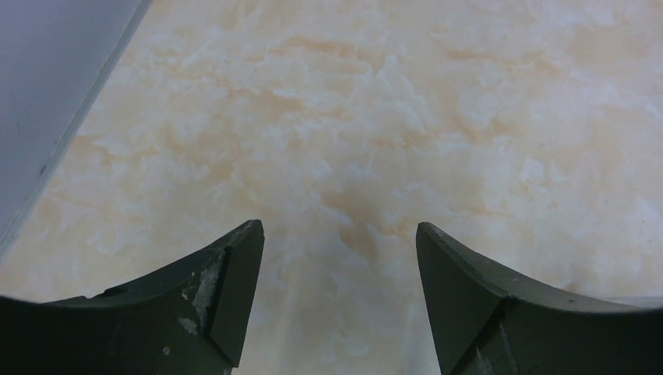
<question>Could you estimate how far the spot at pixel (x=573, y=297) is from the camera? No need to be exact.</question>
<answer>Around 0.07 m.</answer>
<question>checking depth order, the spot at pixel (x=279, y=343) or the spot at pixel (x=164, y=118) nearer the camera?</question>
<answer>the spot at pixel (x=279, y=343)</answer>
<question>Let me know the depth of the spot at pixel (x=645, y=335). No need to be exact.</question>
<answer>Roughly 0.04 m.</answer>
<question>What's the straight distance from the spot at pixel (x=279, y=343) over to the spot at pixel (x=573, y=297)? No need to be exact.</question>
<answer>About 0.15 m.</answer>
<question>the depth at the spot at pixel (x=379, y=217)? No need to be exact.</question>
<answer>The spot at pixel (x=379, y=217) sits about 0.20 m away.</answer>
